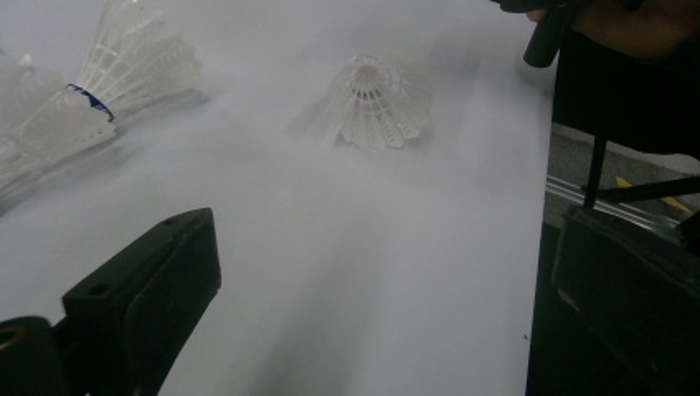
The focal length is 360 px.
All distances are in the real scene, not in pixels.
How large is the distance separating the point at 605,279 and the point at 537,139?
0.221 meters

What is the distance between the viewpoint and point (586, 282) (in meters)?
0.079

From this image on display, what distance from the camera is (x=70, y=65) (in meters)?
0.242

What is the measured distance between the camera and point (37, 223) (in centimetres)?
16.6

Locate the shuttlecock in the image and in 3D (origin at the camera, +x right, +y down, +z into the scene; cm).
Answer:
(380,103), at (2.1, -6.8, 25.4)

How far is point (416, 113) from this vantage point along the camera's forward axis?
0.233 m

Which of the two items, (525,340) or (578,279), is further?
(525,340)

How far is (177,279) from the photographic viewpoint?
0.235 feet

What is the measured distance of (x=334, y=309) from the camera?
0.161 metres

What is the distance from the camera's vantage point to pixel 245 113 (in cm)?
23.8

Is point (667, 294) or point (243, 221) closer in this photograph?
point (667, 294)

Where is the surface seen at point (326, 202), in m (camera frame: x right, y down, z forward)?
(-0.014, 0.002, 0.199)

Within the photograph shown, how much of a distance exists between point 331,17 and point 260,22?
0.228ft

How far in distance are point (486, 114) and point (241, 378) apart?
244mm

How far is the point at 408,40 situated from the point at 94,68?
25.6cm

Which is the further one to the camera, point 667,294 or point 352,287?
point 352,287

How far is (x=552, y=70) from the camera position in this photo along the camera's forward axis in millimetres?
343

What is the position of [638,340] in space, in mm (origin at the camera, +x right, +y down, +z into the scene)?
(54, 27, 67)
